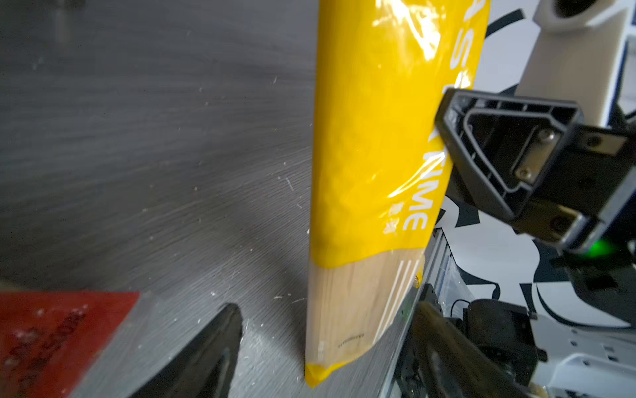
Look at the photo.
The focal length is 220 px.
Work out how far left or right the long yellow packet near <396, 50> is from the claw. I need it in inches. 1.1 inches right
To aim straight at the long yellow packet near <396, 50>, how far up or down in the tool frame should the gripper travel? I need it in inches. 3.7 inches up
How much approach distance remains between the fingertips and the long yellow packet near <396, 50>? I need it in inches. 1.3 inches
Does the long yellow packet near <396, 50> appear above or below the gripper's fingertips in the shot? above
